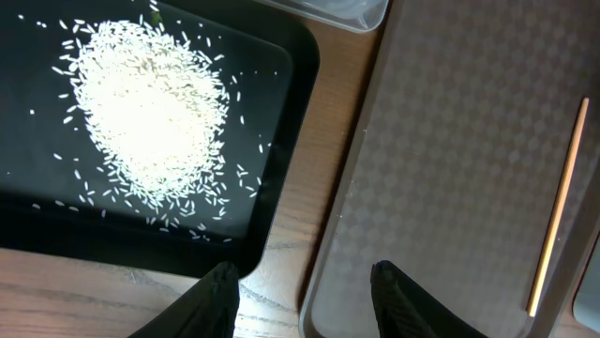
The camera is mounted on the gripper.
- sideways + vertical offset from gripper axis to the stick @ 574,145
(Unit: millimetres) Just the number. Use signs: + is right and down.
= (284, 44)
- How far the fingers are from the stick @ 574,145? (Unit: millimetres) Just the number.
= 364
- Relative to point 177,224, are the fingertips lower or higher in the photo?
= Lower
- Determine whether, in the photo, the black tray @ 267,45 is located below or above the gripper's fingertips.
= Above
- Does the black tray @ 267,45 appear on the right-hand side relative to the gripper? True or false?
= False
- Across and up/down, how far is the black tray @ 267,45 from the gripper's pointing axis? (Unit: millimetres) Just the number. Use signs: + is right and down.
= (-26, -55)
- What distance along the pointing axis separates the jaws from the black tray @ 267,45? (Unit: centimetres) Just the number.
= 17.7
